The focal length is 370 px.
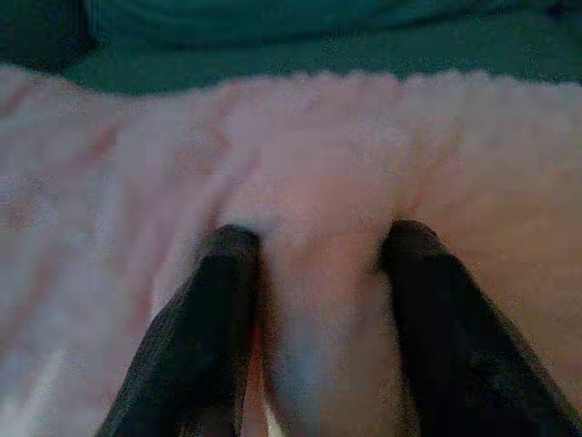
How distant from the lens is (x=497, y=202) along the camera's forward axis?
112mm

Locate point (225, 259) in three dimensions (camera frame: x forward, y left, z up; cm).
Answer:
(7.2, 1.3, -0.9)

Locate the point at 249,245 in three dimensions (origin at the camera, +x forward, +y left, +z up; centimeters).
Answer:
(8.0, 0.9, -0.7)

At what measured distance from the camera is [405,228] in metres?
0.08

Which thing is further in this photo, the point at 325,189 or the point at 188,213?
the point at 188,213

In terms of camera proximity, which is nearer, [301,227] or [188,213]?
[301,227]

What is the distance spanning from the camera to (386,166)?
9.3 centimetres

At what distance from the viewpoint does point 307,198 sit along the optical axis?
84mm

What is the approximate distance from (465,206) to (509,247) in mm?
17

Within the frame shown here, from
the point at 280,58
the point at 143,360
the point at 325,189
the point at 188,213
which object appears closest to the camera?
the point at 143,360

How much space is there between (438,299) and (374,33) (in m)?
0.35

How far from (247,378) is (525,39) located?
14.03 inches

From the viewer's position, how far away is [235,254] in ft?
0.24

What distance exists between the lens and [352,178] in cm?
8.7

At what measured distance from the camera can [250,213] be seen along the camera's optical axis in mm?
87

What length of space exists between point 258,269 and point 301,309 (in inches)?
0.50

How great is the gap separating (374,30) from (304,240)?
0.34 metres

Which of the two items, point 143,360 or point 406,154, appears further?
point 406,154

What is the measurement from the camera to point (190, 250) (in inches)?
3.62

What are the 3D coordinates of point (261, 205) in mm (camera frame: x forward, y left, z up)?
(87, 7, 2)

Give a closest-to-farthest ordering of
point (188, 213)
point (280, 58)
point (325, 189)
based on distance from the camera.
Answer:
point (325, 189), point (188, 213), point (280, 58)

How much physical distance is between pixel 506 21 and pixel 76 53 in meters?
0.45

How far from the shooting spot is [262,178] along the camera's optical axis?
9.4 cm
